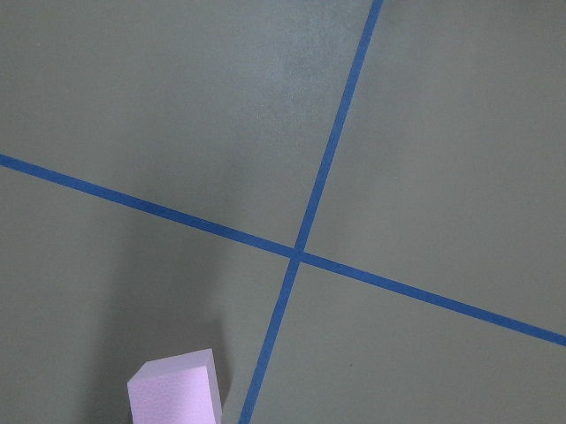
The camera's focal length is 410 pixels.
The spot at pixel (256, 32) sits 41.4 cm from the camera.
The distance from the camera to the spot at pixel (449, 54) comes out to 43.2 cm.
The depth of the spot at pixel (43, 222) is 37.8 cm.
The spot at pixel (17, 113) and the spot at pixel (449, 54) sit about 43.7 cm from each other.
